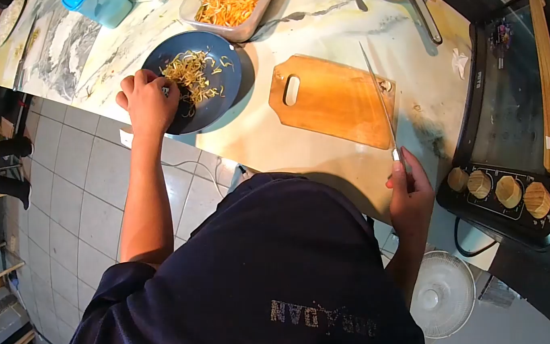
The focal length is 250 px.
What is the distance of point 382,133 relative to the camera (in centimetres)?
43.1

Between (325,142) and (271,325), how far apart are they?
35.6 cm

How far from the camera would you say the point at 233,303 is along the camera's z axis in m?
0.16

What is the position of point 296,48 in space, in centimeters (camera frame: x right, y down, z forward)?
(4.4, -23.7, 43.2)

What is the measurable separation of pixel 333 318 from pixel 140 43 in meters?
0.59

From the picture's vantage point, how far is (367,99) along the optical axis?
424mm

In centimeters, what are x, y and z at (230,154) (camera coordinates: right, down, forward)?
(-8.2, -3.3, 45.3)

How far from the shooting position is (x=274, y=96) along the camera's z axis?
0.43 m

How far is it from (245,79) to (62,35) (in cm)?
59.3

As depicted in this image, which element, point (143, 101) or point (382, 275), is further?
point (143, 101)

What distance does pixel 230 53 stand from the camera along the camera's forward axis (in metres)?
0.40

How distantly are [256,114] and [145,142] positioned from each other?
0.670 feet

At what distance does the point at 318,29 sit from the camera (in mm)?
429

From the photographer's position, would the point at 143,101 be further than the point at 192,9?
No

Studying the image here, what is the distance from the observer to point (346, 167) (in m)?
0.45

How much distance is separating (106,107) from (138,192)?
265mm

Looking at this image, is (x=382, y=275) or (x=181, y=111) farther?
(x=181, y=111)

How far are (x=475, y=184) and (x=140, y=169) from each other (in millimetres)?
538

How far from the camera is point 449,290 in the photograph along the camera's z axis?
0.95 metres

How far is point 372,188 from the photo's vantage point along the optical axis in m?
0.45

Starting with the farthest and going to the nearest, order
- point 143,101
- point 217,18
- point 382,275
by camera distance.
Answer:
1. point 217,18
2. point 143,101
3. point 382,275

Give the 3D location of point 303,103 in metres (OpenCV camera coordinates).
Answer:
(0.051, -0.123, 0.428)

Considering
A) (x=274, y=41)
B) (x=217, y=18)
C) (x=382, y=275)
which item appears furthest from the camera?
(x=274, y=41)
